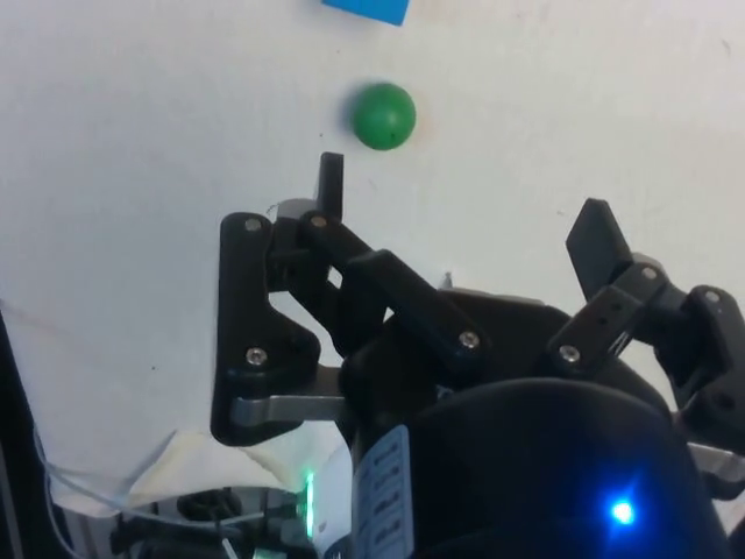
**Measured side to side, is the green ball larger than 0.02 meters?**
yes

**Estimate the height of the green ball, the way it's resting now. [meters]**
Its top is 0.039 meters up.

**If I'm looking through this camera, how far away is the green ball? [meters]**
Somewhere near 0.464 meters.

